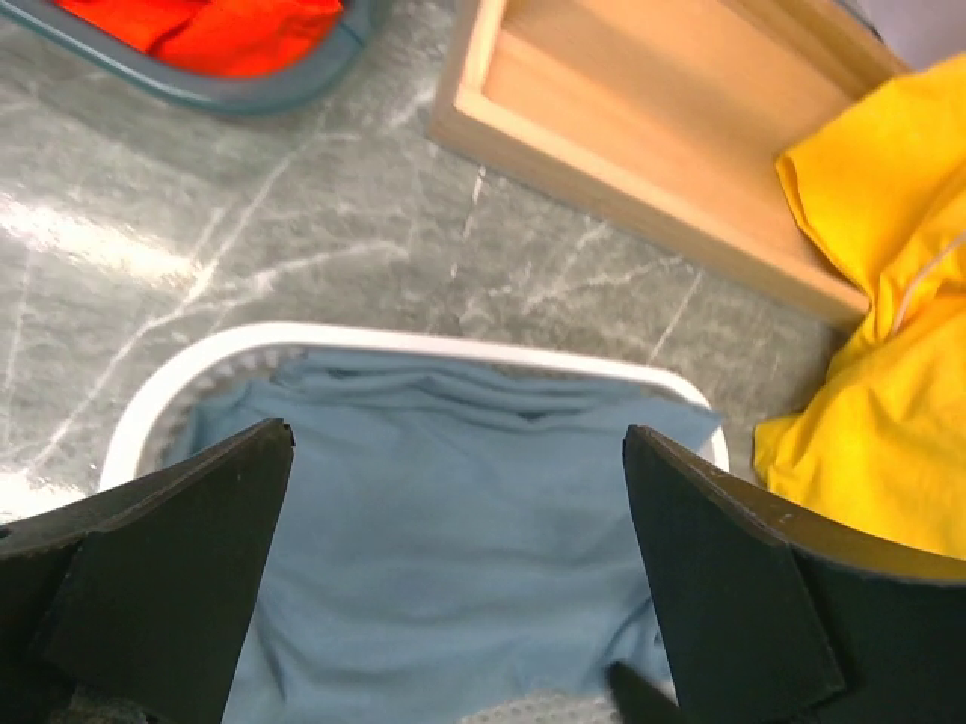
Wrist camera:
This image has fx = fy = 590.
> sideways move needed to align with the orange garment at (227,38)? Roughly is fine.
0.12m left to line up with the orange garment at (227,38).
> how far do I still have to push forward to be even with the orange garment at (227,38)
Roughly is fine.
Around 0.21m forward.
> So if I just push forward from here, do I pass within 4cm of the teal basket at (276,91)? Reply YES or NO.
NO.
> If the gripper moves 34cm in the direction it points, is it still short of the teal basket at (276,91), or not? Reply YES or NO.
NO.
